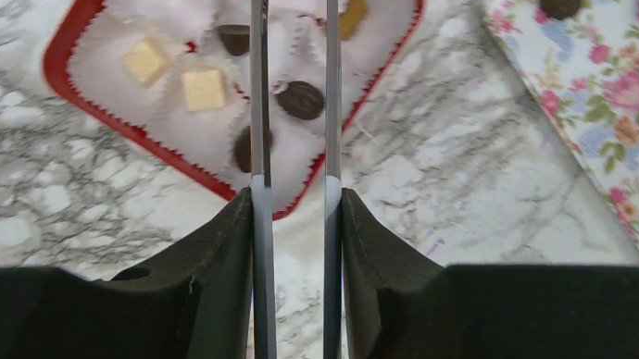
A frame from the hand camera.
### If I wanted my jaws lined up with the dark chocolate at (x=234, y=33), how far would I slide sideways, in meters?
0.051 left

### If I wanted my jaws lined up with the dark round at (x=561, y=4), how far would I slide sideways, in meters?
0.186 right

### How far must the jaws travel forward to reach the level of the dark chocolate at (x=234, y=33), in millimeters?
160

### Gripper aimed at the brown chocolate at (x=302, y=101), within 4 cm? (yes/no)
No.

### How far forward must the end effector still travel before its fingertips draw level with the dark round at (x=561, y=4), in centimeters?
18.2

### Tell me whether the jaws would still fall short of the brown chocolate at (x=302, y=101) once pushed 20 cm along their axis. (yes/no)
No.

